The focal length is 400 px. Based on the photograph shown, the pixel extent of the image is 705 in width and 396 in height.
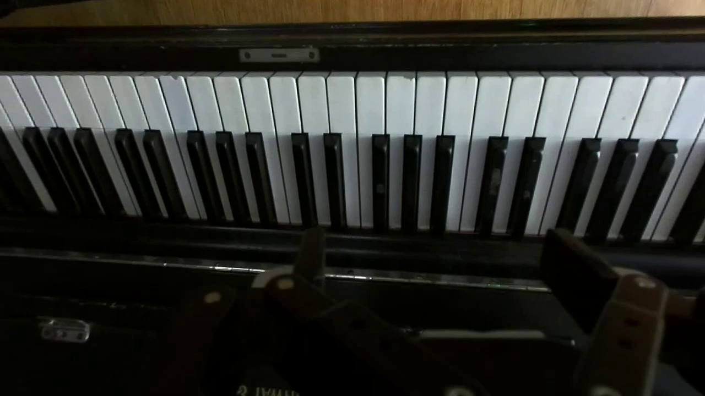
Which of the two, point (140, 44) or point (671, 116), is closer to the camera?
point (671, 116)

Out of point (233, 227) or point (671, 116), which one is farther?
point (233, 227)

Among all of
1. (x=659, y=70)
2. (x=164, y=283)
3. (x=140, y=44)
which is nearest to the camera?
(x=659, y=70)

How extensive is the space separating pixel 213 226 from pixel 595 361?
1.234 ft

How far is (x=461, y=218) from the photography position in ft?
1.221

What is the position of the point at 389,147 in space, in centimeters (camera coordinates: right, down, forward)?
(2.9, -4.4, 34.3)

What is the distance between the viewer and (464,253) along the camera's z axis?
0.365m

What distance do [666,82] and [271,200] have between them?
0.329 meters

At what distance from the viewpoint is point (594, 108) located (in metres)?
0.304

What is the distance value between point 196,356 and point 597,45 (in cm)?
33.4

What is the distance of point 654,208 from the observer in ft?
1.103

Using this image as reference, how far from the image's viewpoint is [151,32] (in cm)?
37.1

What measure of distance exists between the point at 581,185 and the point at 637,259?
0.088 m

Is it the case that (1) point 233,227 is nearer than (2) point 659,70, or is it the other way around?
(2) point 659,70

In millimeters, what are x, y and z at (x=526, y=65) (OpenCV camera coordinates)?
(132, -103, 312)

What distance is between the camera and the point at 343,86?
12.63 inches

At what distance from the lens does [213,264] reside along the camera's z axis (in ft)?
1.224

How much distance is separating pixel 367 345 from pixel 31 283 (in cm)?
45.4

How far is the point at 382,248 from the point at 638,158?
220mm

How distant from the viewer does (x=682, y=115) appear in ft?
0.980

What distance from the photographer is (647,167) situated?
320mm

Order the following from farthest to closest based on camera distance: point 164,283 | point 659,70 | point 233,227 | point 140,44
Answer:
point 233,227 > point 164,283 > point 140,44 > point 659,70

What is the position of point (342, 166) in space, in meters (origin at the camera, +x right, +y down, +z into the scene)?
(-0.011, -0.029, 0.358)
